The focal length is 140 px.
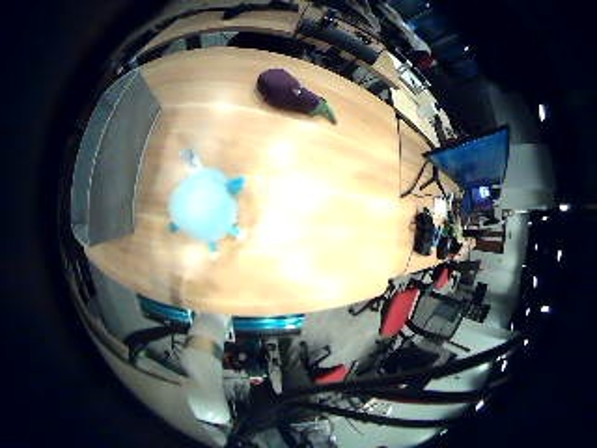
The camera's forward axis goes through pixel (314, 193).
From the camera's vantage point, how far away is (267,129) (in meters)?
0.286

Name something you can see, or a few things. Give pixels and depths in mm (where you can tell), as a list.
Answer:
- wooden table [318, 206]: 330 mm
- purple eggplant toy [290, 90]: 244 mm
- blue screen [476, 159]
- red chair [398, 308]: 851 mm
- light blue plush toy [202, 198]: 169 mm

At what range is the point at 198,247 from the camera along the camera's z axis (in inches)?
9.08

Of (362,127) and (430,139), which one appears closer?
(362,127)

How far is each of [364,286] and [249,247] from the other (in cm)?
35.9

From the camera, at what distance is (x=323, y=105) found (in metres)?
0.299

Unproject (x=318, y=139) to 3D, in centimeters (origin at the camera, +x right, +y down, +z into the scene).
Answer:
(1.7, -16.5, 33.2)

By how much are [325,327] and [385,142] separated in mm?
1589

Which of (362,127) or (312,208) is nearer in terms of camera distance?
(312,208)

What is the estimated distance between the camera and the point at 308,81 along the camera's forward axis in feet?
1.065

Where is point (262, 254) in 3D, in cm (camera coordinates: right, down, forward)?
(-10.6, 10.7, 28.0)

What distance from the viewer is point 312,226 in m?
0.323

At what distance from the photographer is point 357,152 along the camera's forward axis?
377mm

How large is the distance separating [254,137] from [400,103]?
76.1cm

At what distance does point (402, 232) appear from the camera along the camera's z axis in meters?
0.508

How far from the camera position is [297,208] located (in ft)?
1.020

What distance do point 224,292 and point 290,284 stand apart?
152mm

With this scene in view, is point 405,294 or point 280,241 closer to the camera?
point 280,241
